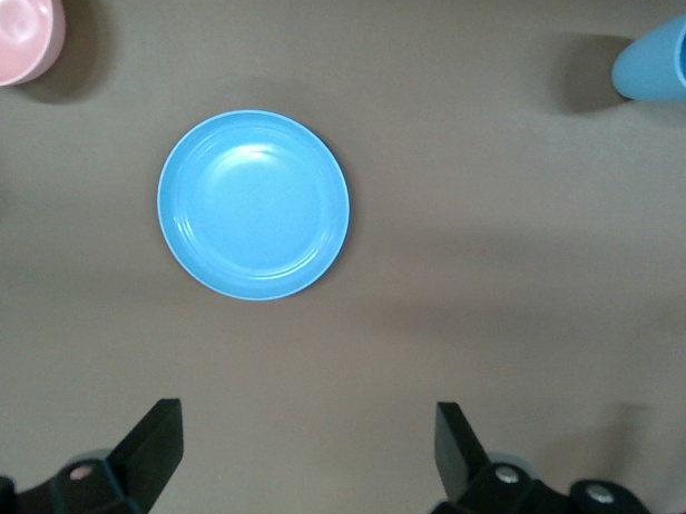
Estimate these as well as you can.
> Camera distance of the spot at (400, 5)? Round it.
0.42 m
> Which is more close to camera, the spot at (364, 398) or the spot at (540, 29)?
the spot at (540, 29)
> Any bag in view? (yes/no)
no
